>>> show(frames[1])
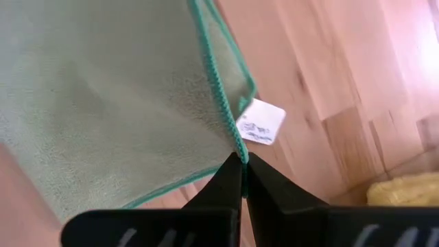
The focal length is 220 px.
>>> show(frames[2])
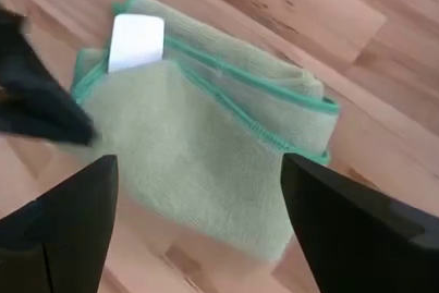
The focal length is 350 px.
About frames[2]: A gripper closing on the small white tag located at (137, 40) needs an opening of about 0.04 m.
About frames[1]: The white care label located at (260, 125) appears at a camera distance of 0.20 m.
